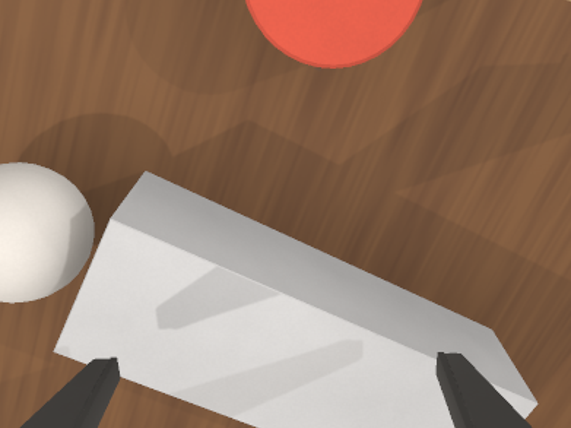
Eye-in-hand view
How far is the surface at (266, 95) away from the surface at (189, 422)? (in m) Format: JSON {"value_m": 0.140}
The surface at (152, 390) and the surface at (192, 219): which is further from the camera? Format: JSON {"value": "surface at (152, 390)"}
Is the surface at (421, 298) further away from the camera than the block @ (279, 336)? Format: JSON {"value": true}
